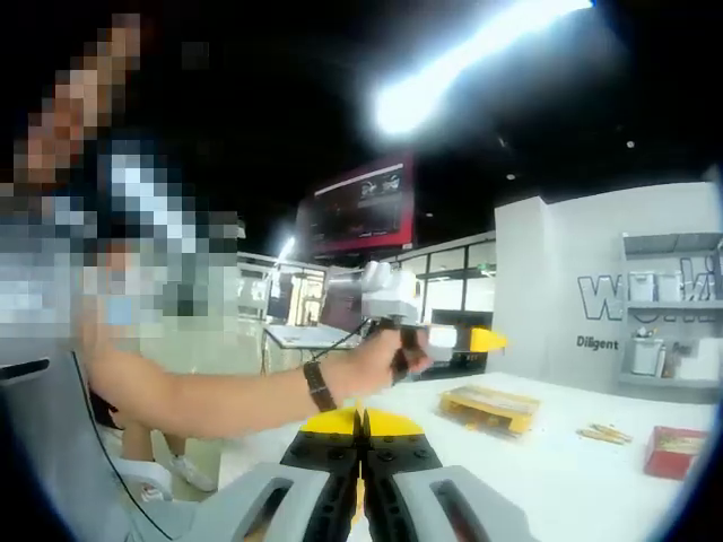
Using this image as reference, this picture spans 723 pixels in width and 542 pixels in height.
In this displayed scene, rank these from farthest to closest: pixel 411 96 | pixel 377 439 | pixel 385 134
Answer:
pixel 385 134, pixel 411 96, pixel 377 439

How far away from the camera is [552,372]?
183.6 centimetres

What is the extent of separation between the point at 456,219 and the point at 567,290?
2.09 m

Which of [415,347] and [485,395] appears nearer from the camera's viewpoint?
[415,347]

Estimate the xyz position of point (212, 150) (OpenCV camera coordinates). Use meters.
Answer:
(-1.766, -1.685, 2.034)

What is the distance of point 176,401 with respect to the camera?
20.4cm

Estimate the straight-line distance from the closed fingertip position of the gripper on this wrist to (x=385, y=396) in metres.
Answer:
0.56

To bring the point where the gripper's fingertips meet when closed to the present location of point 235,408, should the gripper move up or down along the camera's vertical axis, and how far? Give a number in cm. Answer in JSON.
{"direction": "down", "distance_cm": 8.2}

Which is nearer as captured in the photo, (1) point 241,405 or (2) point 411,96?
(1) point 241,405

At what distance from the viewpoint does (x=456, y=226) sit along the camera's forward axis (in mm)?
3673

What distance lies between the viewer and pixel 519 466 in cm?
23.4

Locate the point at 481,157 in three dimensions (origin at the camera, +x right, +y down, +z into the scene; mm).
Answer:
(1288, -1482, 2066)

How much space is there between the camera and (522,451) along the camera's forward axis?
0.909 feet

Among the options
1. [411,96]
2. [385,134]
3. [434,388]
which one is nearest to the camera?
[434,388]

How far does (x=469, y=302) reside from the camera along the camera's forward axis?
12.277 ft

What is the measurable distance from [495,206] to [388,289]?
3.40m

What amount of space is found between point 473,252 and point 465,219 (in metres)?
0.68

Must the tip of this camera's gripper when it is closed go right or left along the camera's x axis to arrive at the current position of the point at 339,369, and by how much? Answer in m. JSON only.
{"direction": "left", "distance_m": 0.039}

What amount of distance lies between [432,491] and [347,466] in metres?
0.03

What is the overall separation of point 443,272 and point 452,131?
2.91 m

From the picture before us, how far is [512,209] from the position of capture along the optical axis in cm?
249.0

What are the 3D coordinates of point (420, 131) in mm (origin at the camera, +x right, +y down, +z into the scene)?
(561, -1582, 1898)

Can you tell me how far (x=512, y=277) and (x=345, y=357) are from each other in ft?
9.26

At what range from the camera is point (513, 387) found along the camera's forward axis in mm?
704

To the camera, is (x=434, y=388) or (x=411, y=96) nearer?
(x=434, y=388)

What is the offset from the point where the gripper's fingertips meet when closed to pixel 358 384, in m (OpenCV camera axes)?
(-0.017, 0.056, 0.152)

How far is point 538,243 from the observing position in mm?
2164
